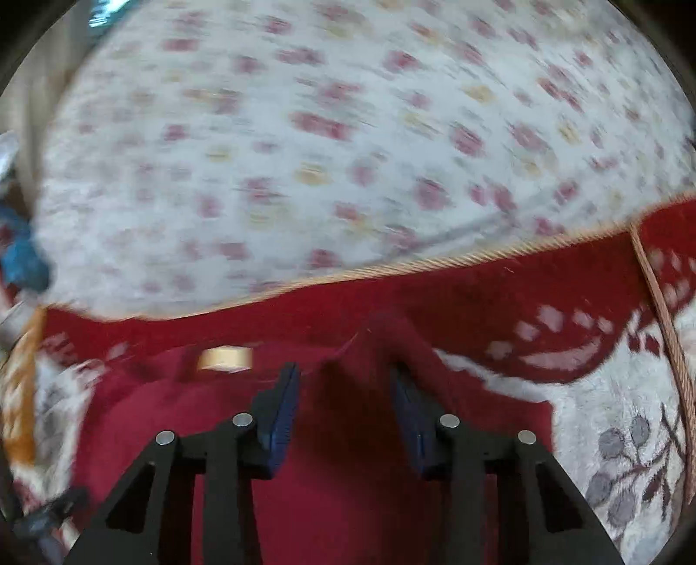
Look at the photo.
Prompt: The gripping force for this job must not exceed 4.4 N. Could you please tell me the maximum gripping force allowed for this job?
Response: 4.4 N

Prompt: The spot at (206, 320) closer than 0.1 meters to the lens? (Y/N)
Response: N

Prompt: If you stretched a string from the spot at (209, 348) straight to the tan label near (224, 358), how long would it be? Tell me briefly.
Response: Close to 0.038 meters.

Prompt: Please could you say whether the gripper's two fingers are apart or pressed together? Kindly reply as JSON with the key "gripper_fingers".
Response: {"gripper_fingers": "apart"}

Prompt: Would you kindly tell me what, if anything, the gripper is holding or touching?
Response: Nothing clearly held; its fingers are by the dark red cloth

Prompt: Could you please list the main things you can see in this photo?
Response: Dark red cloth, floral fabric, patterned red-and-white fabric, cord trim, black gripper fingers

